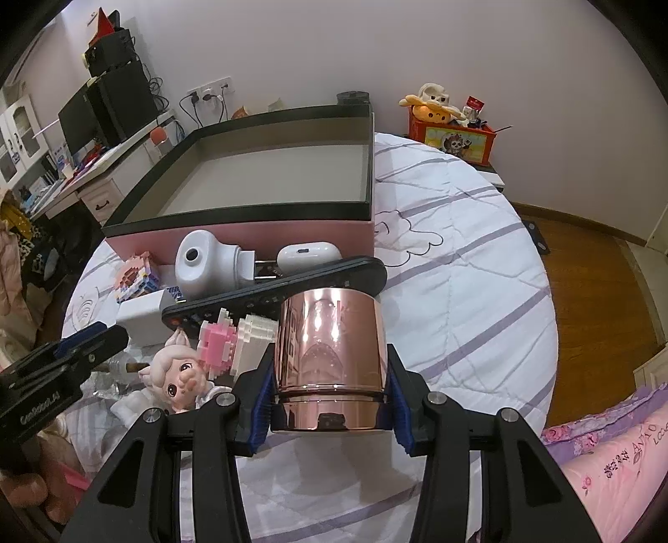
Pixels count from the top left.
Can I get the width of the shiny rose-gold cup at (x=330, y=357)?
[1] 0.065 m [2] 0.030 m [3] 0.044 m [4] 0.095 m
3
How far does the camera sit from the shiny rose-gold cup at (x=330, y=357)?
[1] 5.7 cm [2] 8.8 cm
2
